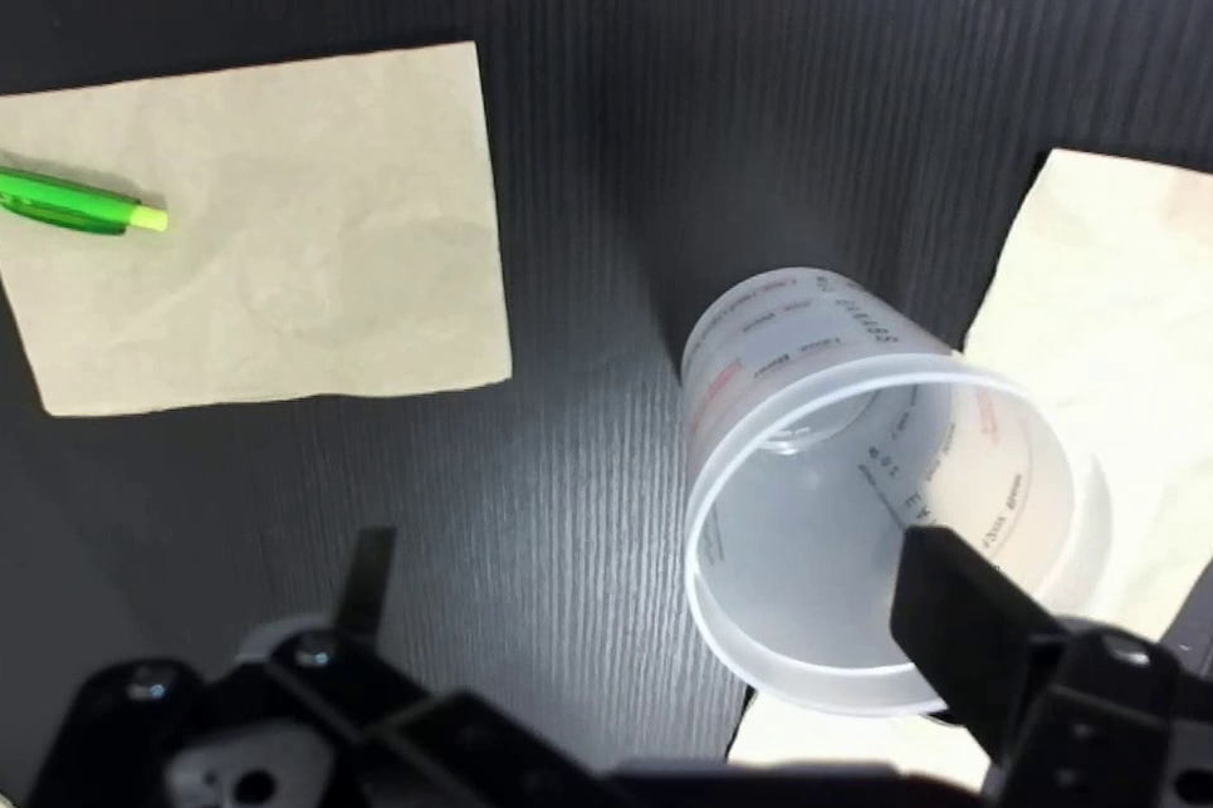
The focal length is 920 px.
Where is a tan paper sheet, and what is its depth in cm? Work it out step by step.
Location: (316, 284)
Edges: (210, 73), (247, 400)
Span in pixels = sqrt((247 - 210)^2 + (400 - 73)^2) = 329 px
Actual span: about 10.5 cm
Distance from the camera = focal length * actual span / span in pixels = 920 * 10.5 / 329 = 29.4 cm
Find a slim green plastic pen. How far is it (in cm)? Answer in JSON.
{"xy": [69, 205], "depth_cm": 28.5}
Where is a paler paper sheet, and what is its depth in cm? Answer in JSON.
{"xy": [1120, 324], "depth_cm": 28.1}
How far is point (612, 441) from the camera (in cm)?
31.5
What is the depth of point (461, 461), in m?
0.324
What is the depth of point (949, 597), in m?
0.141
